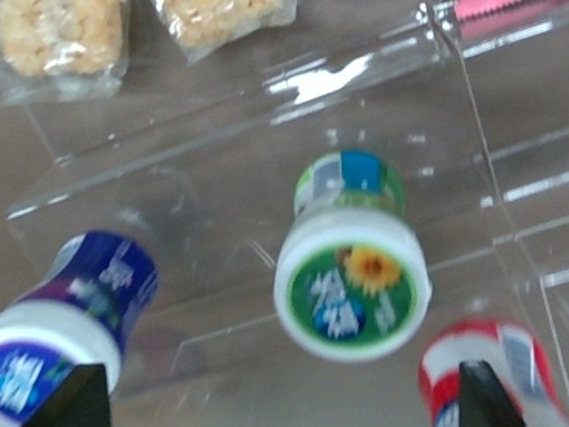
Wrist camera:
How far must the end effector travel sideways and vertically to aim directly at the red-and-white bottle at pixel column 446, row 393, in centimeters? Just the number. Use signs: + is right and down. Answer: [5.2, 3.5]
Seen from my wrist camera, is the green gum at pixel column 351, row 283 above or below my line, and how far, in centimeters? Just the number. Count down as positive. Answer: -0.5
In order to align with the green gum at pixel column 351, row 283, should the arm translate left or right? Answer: right
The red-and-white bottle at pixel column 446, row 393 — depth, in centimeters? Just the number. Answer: 21.0
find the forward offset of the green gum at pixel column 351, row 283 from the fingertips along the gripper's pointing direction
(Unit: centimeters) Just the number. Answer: 5.3
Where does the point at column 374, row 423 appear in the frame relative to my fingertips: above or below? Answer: below
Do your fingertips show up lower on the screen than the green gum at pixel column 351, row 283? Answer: yes
